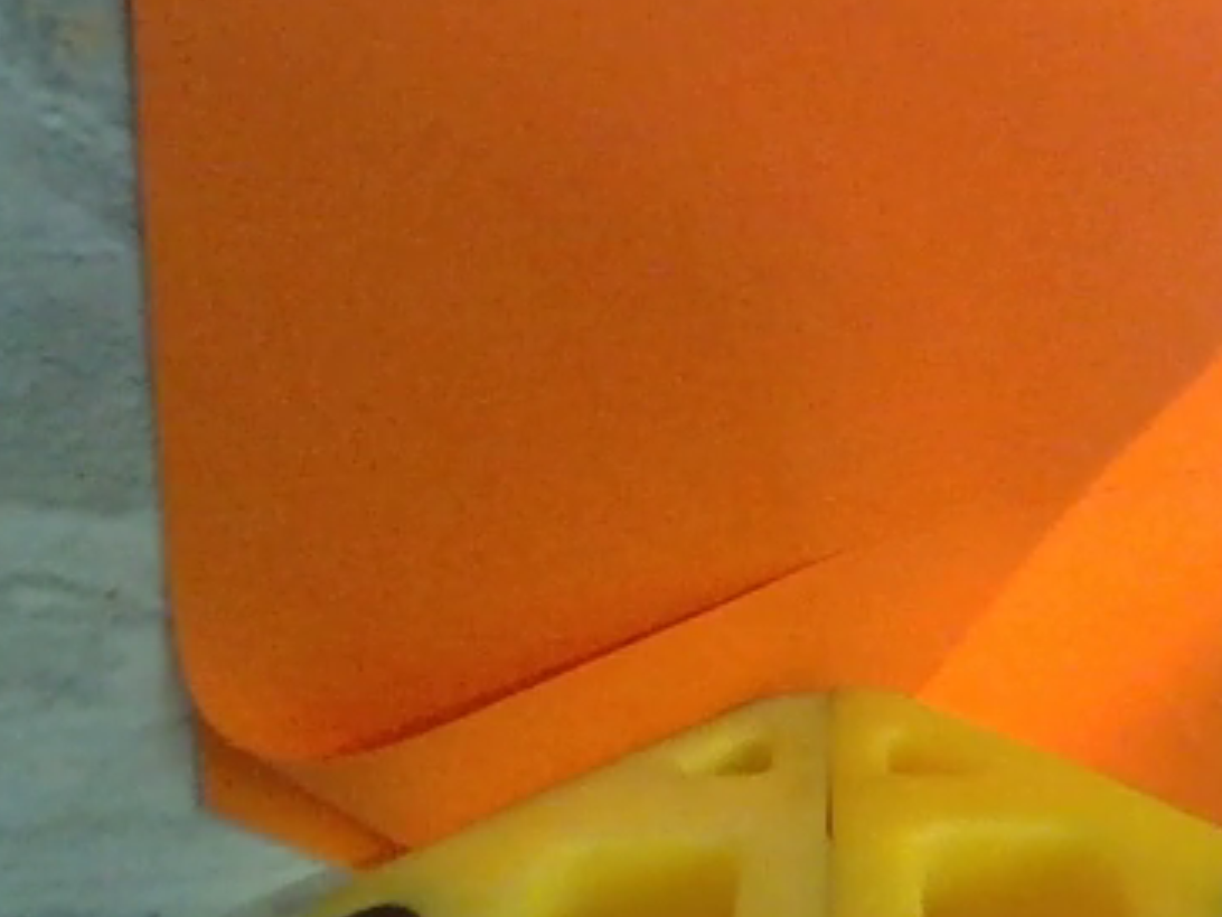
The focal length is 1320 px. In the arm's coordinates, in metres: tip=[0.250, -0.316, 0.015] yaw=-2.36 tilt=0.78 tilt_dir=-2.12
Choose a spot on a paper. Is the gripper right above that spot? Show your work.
Paper: pixel (750, 35)
Where the gripper would land: (803, 757)
Gap right in the picture ~ -0.005 m
Gap up in the picture ~ 0.052 m
Picture right, in the arm's axes = (cos(yaw), sin(yaw)) = (cos(-2.36), sin(-2.36)) = (-0.710, -0.704)
Picture up, in the arm's axes = (-sin(yaw), cos(yaw)) = (0.704, -0.710)
Move = gap right * picture right + gap up * picture up = -0.005 * (-0.710, -0.704) + 0.052 * (0.704, -0.710) = (0.040, -0.033) m
Target = tip + move = (0.250, -0.316) + (0.040, -0.033) = (0.290, -0.349) m
Length of the move = sqrt(0.040**2 + (-0.033)**2) = 0.052 m
Lined up (within 0.02 m)? 0.052 >= 0.02, so no
